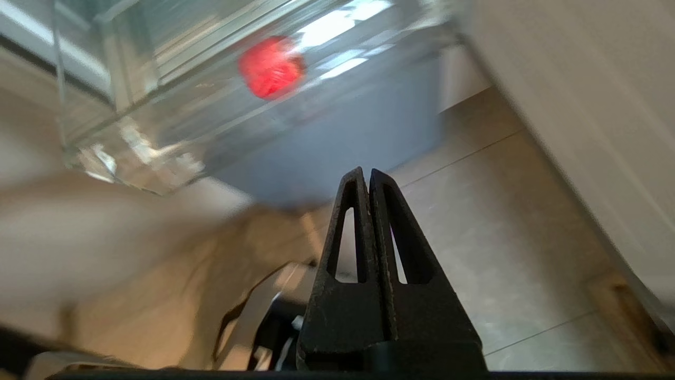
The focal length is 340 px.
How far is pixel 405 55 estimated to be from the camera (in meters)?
0.48

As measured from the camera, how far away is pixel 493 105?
1.26 meters

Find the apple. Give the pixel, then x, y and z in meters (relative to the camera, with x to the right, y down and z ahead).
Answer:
[270,66], at (-0.081, -0.152, 0.416)

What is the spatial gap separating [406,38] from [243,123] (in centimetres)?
24.5

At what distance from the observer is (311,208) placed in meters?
1.25

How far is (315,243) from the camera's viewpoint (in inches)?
50.88

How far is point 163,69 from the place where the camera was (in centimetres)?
57.1

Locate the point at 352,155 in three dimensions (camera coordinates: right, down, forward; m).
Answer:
(0.041, -0.107, 1.009)

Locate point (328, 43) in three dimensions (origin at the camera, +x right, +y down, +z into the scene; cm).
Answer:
(-1.2, -18.5, 42.6)

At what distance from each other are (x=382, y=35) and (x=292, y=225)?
0.98 meters

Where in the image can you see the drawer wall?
(131, 115)

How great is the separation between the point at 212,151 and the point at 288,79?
0.14 meters

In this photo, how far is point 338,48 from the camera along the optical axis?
436 mm

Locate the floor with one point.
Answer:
[501, 222]

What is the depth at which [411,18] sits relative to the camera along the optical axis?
1.430ft

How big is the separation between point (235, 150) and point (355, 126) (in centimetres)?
46.2

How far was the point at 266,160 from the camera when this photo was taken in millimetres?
841
